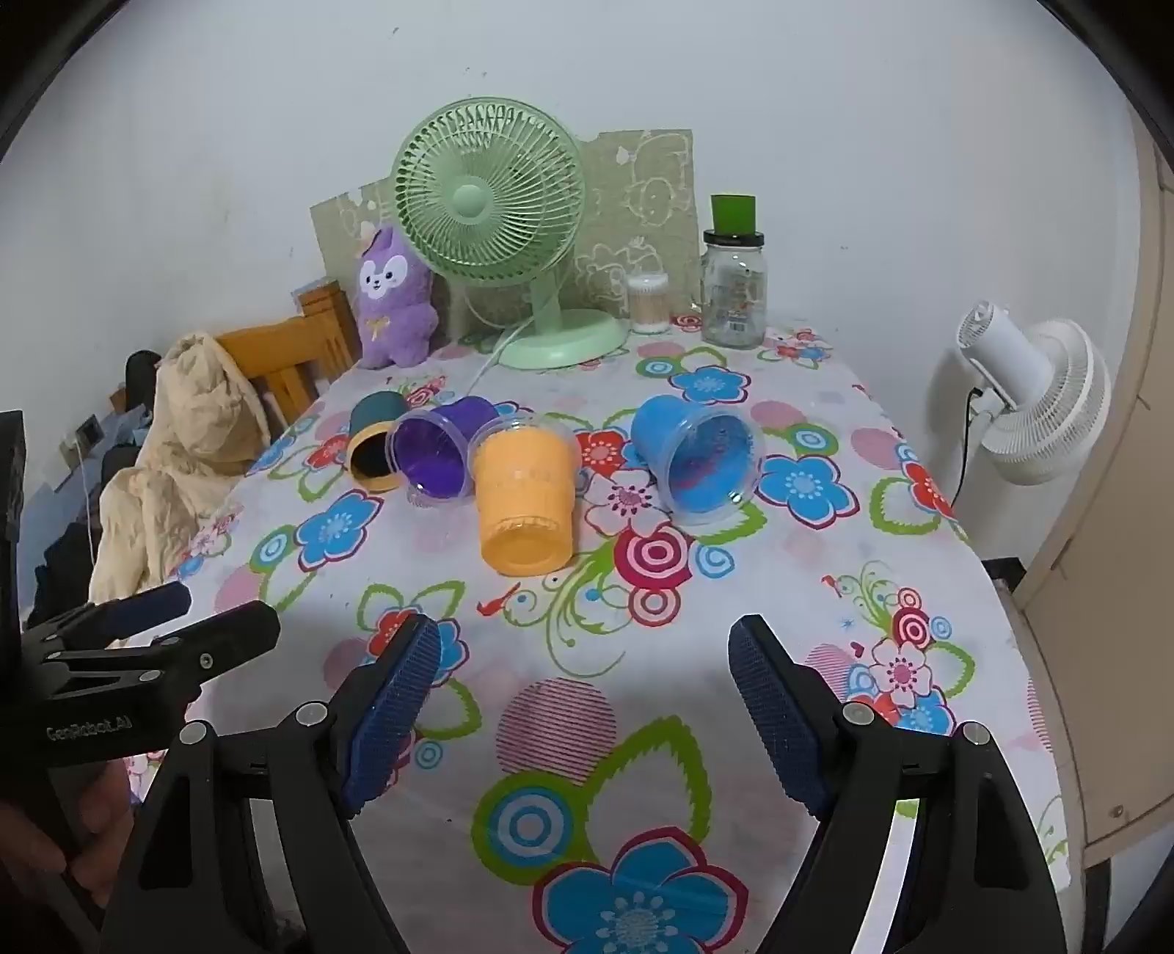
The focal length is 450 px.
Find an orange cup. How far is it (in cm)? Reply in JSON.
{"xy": [523, 459], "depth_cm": 26.6}
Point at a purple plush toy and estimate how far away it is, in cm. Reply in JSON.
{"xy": [397, 316], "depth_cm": 55.9}
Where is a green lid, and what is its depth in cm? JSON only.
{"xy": [731, 210], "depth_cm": 40.9}
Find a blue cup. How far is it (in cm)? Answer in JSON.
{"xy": [698, 452], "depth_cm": 32.5}
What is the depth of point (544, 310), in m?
0.53
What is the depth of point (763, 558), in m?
0.26
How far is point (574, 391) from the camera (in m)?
0.46
